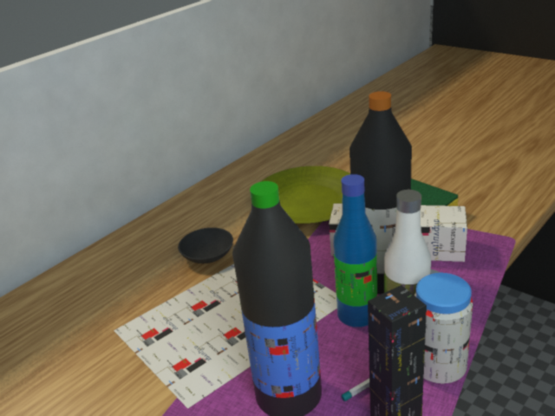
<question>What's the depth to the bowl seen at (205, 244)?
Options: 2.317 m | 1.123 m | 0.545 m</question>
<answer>1.123 m</answer>
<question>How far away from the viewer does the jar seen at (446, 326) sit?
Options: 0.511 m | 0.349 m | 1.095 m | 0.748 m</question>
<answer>0.748 m</answer>
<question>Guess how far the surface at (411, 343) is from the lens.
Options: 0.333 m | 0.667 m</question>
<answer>0.667 m</answer>
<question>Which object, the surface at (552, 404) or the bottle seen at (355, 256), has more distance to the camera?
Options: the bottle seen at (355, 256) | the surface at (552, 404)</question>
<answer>the surface at (552, 404)</answer>
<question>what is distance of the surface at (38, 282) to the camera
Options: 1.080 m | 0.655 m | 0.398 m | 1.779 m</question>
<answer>1.080 m</answer>
